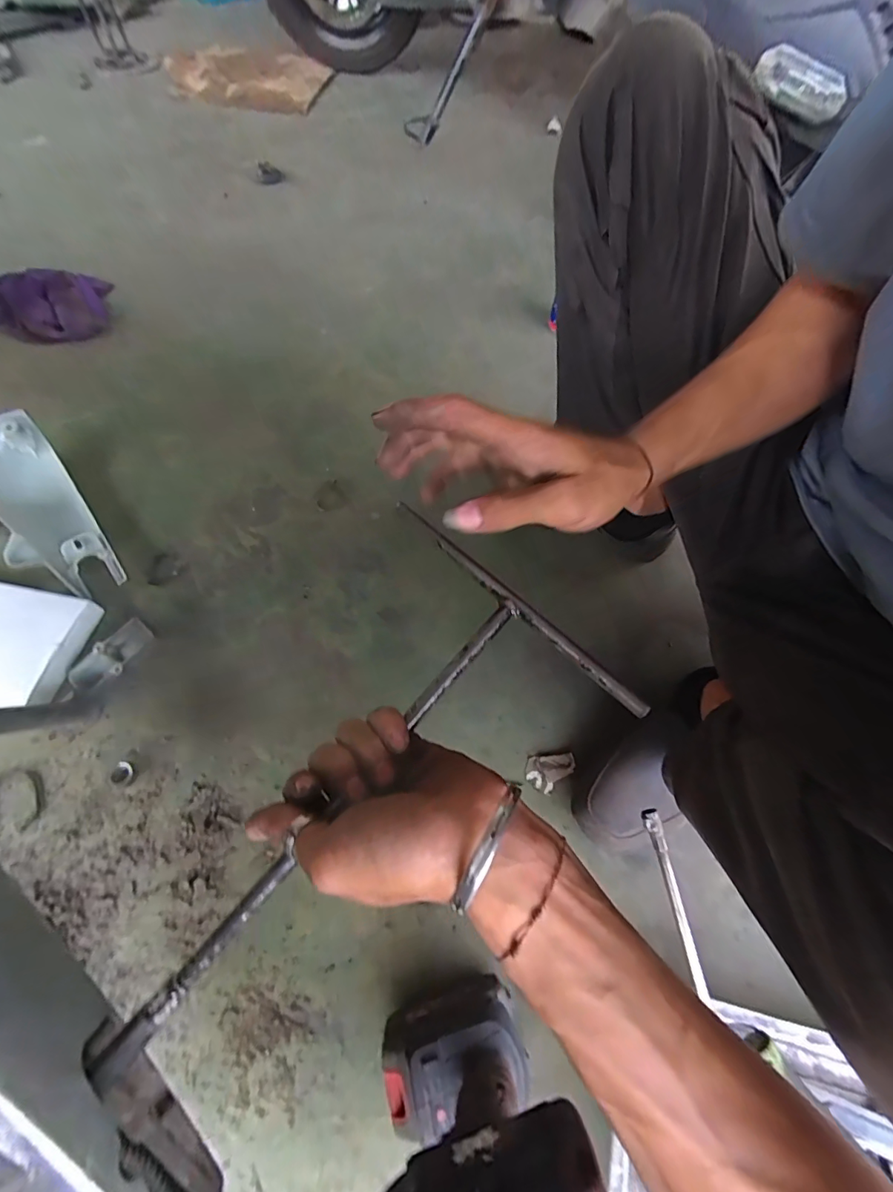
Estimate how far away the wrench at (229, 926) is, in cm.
24.3
